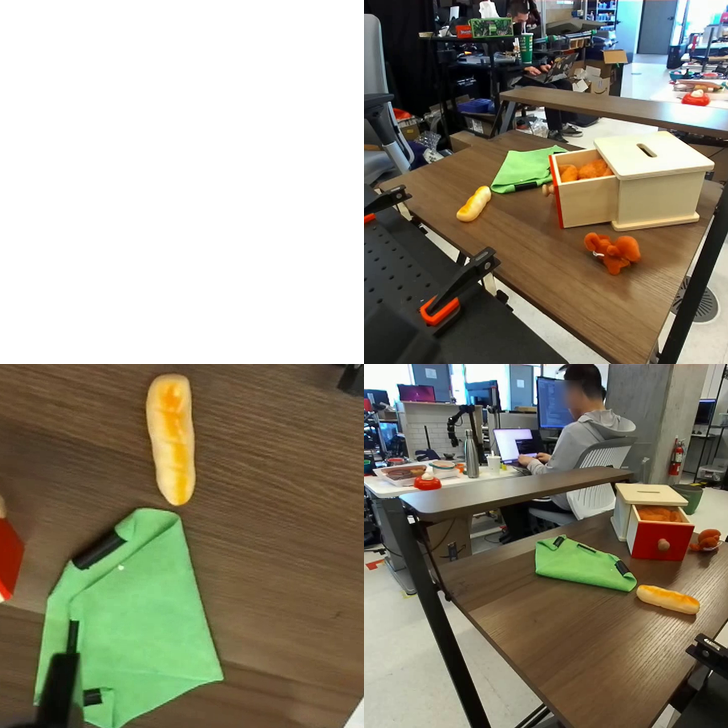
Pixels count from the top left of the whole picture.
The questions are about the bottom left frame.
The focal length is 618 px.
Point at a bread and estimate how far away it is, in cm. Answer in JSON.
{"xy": [170, 441], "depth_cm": 46.5}
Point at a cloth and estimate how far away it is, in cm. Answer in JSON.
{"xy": [148, 614], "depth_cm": 57.8}
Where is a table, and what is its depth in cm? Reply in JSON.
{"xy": [324, 523], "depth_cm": 52.2}
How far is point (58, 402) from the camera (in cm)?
48.1
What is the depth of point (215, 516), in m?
0.52
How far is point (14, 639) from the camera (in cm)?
60.4
